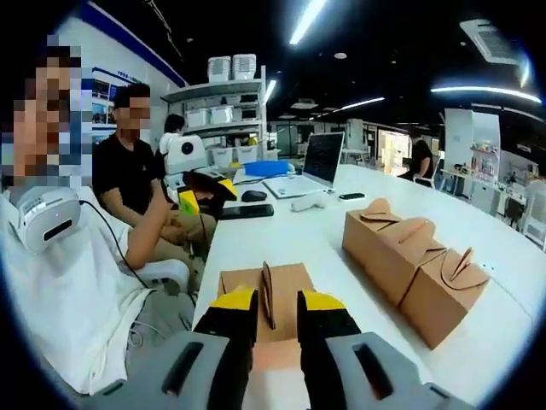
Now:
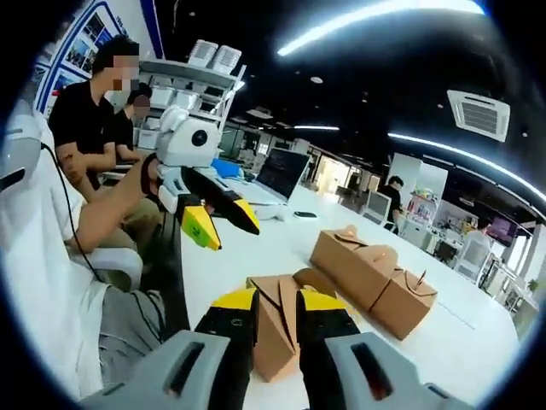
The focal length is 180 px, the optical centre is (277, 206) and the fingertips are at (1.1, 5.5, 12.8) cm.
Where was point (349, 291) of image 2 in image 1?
[377, 282]
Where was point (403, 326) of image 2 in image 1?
[435, 331]
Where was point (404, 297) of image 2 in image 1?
[436, 291]
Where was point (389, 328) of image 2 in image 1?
[419, 331]
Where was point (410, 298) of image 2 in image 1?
[443, 293]
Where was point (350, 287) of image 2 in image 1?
[378, 276]
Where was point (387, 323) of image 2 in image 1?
[417, 324]
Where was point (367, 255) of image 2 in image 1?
[393, 236]
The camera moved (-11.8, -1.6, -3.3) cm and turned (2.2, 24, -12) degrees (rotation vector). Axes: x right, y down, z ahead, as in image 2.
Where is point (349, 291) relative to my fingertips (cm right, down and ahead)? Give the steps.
In image 1: (377, 282)
Lens distortion: noticeable, but triangulation still works here
Corrected for the turn = (377, 282) rotated by (-2.2, -24, 12) degrees = (278, 292)
Parallax in x = 278 - 349 = -71 px
Pixels from centre = 278 - 277 = 1 px
Depth = (focal length · move right - pixels from centre · move ahead) / parallax = (180 · (-11.8) - 1 · (-3.3)) / (-71) = (-2124 - (-3.3)) / (-71) = -2120.7 / (-71) = 29.9 cm
Right of the camera ≈ 13.9 cm
Down from the camera ≈ 16.4 cm
Offset = (right, down, depth) - fingertips = (13.9, 16.4, 29.9) - (1.1, 5.5, 12.8) = (12.8, 10.9, 17.1) cm
If I closed now, would that point be between the fingertips? no
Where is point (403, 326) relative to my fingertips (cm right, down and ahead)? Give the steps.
In image 1: (435, 331)
Lens distortion: too large to triangulate
Depth ≈ 19.6 cm
Right of the camera ≈ 21.4 cm
Down from the camera ≈ 20.4 cm
Offset = (right, down, depth) - fingertips = (21.4, 20.4, 19.6) - (1.1, 5.5, 12.8) = (20.3, 14.9, 6.8) cm
If I closed now, would that point be between the fingertips? no
